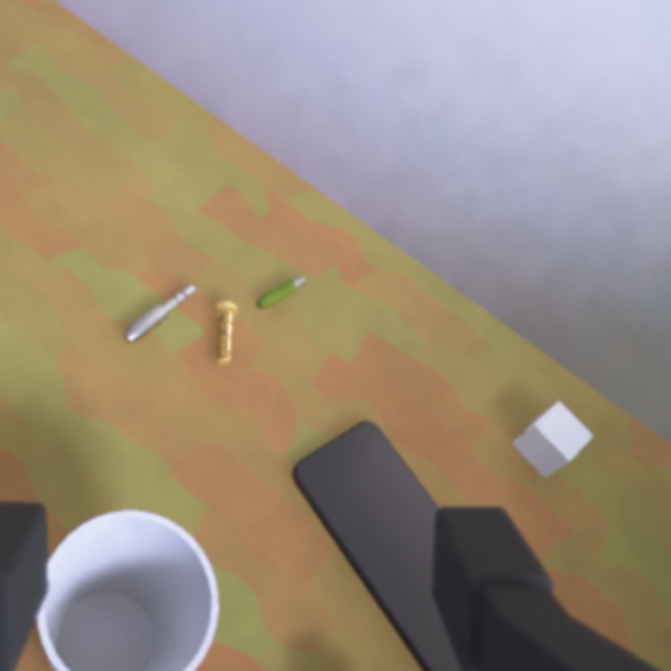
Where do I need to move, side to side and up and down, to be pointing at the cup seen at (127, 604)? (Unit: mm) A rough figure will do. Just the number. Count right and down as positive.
[-63, +191]
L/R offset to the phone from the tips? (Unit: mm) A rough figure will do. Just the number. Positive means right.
+81
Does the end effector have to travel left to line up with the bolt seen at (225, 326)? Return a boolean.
true
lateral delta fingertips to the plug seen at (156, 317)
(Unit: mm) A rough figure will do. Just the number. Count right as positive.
-58
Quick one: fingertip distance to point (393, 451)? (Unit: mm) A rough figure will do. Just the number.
438
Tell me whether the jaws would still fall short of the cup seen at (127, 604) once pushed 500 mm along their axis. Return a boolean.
false
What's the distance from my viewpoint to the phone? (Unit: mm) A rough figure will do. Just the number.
511
